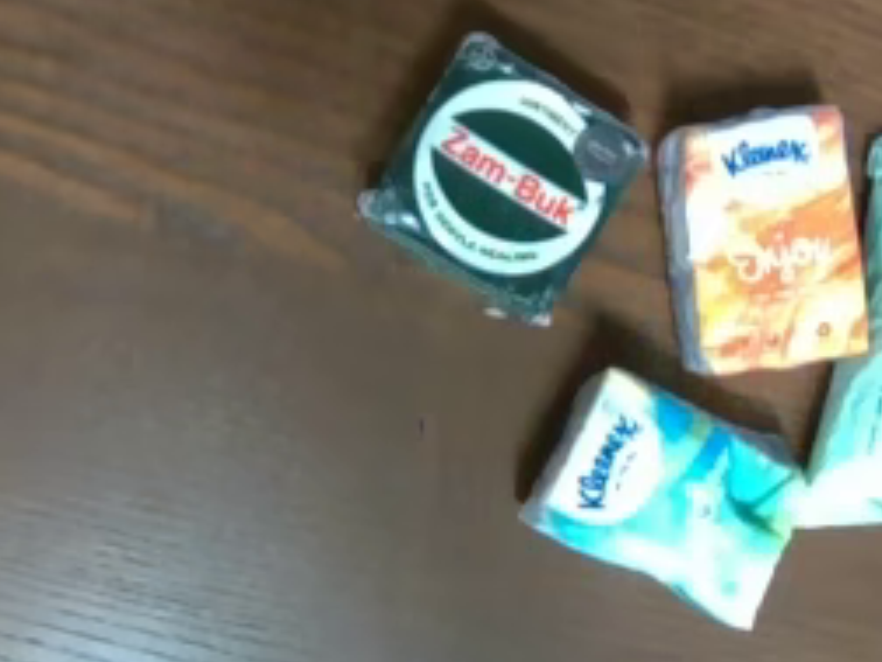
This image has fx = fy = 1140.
Input: If this photo were rotated 90 degrees counterclockwise, would the orange Kleenex pack at (757, 197) end up nearer the bottom or top?
A) bottom
B) top
Output: B)
Input: If the orange Kleenex pack at (757, 197) were dragged vertically to the bottom of the photo, would the bottom-right quarter contain it?
A) yes
B) no
Output: A)
